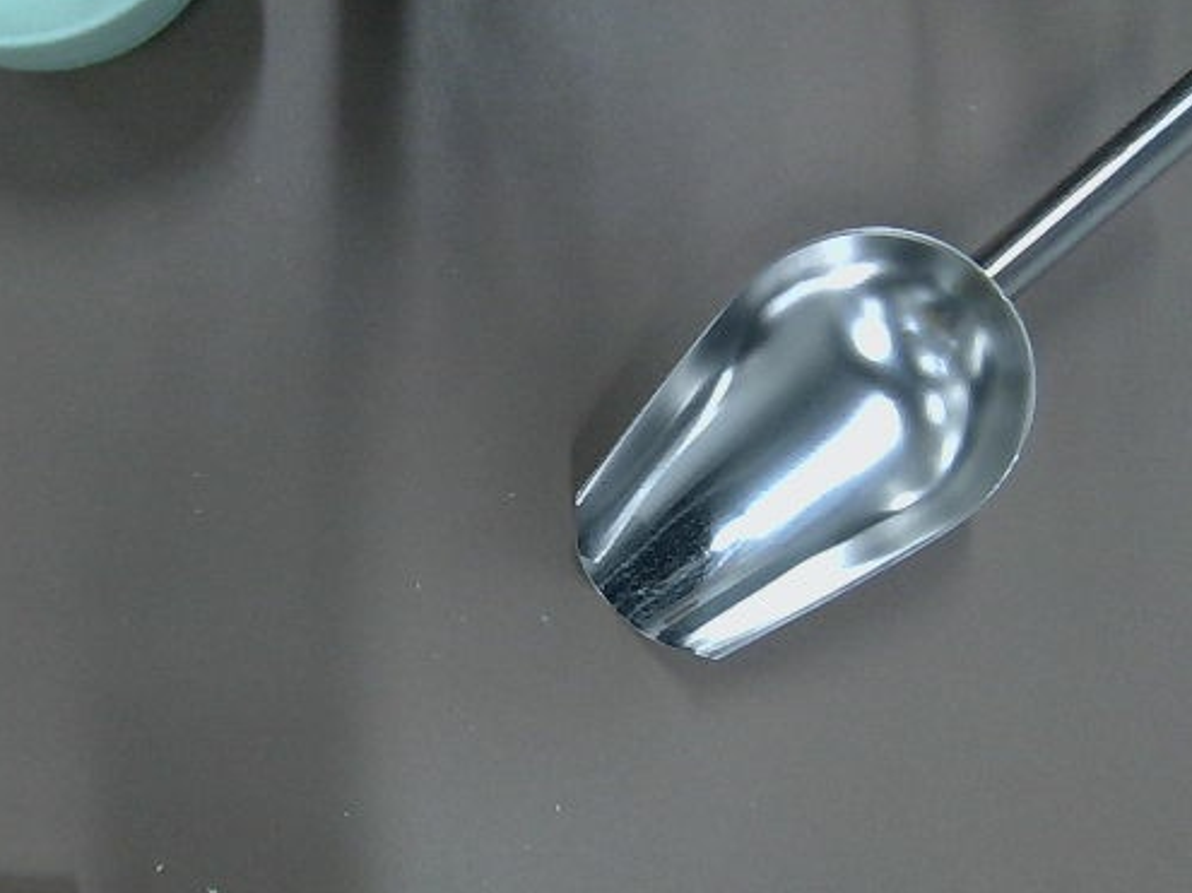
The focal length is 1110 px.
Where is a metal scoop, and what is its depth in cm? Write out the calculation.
Location: (846, 412)
Edges: (866, 229), (1006, 473)
Span in the image = sqrt((1006 - 866)**2 + (473 - 229)**2) = 281 px
Actual span ~ 8.5 cm
Depth = focal length * actual span / span in the image = 1110 * 8.5 / 281 = 33.6 cm
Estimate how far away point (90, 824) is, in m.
0.37
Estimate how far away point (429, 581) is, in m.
0.37
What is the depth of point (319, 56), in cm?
37.7
